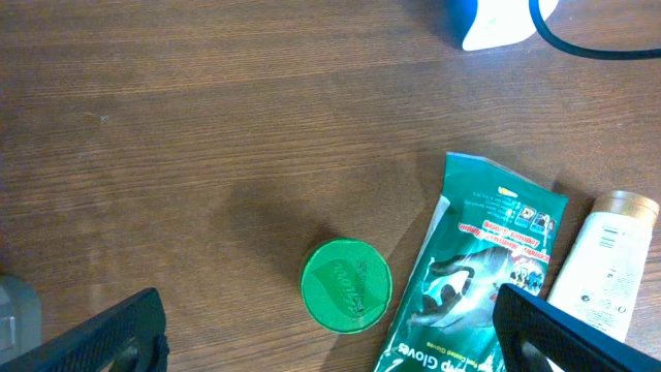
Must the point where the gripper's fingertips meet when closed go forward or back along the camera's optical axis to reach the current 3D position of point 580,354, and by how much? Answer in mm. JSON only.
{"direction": "back", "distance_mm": 31}

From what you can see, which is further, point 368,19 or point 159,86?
point 368,19

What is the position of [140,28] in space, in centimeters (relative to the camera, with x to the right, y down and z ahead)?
(-19.7, -16.3, 34.3)

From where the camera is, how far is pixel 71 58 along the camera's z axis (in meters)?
0.330

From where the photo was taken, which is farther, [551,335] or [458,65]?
[458,65]

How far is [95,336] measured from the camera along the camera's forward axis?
68 millimetres

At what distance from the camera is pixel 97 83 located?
0.328 meters

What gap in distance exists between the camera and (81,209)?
306mm

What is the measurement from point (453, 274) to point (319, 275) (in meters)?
0.140

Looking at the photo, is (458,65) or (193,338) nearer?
(193,338)

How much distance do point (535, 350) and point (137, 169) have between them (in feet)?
1.109

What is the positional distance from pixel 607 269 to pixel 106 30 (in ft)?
1.782

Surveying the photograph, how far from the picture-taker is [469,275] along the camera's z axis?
1.018 feet

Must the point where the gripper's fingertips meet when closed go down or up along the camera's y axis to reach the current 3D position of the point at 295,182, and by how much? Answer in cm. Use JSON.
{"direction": "up", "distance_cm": 3.8}

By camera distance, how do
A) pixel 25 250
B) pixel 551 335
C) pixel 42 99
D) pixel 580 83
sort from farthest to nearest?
pixel 580 83 > pixel 42 99 > pixel 25 250 > pixel 551 335

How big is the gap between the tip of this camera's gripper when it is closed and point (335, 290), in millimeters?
153

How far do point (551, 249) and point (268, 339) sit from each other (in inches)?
11.11

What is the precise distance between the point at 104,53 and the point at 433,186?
359mm

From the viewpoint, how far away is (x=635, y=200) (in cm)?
31.8

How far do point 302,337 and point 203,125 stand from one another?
0.224 m

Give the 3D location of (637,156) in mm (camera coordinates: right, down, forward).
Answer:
(347, -34, 376)

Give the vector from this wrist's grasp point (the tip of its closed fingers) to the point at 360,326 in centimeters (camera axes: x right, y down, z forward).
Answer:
(2.2, 6.7, 14.6)

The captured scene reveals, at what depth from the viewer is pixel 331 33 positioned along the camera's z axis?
363 mm

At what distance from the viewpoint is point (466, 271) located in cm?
31.0

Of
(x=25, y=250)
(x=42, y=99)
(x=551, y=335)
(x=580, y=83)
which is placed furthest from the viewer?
(x=580, y=83)

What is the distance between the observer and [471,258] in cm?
31.0

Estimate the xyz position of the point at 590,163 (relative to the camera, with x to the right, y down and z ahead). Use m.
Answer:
(0.287, -0.026, 0.368)
